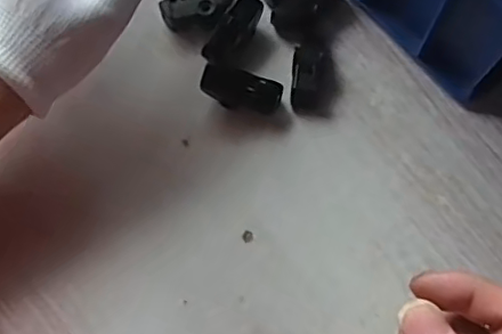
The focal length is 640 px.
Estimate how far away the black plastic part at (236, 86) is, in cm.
37.8
